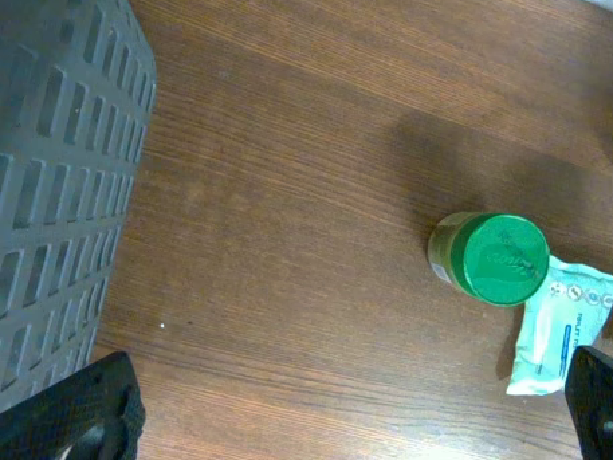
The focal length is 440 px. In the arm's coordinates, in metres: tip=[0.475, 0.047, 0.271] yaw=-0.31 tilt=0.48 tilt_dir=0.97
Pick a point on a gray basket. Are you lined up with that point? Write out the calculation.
Gray basket: pixel (42, 78)
Where the gripper would land: (304, 259)
Offset right in the picture ≈ -0.106 m
Offset up in the picture ≈ 0.086 m
Picture right, in the arm's axes = (cos(yaw), sin(yaw)) = (cos(-0.31), sin(-0.31)) = (0.952, -0.305)
Picture up, in the arm's axes = (-sin(yaw), cos(yaw)) = (0.305, 0.952)
Move = offset right * picture right + offset up * picture up = -0.106 * (0.952, -0.305) + 0.086 * (0.305, 0.952) = (-0.075, 0.114) m
Target = tip + move = (0.475, 0.047) + (-0.075, 0.114) = (0.400, 0.161) m
Length of the move = sqrt((-0.075)^2 + 0.114^2) = 0.136 m
Lined up (within 0.02 m)? 0.136 >= 0.02, so no
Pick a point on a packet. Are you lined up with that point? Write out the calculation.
Packet: pixel (566, 310)
Where the gripper would land: (304, 259)
Offset right in the picture ≈ 0.230 m
Offset up in the picture ≈ -0.044 m
Picture right, in the arm's axes = (cos(yaw), sin(yaw)) = (cos(-0.31), sin(-0.31)) = (0.952, -0.305)
Picture up, in the arm's axes = (-sin(yaw), cos(yaw)) = (0.305, 0.952)
Move = offset right * picture right + offset up * picture up = 0.230 * (0.952, -0.305) + (-0.044) * (0.305, 0.952) = (0.206, -0.112) m
Target = tip + move = (0.475, 0.047) + (0.206, -0.112) = (0.681, -0.065) m
Length of the move = sqrt(0.206^2 + (-0.112)^2) = 0.234 m
Lined up (within 0.02 m)? 0.234 >= 0.02, so no
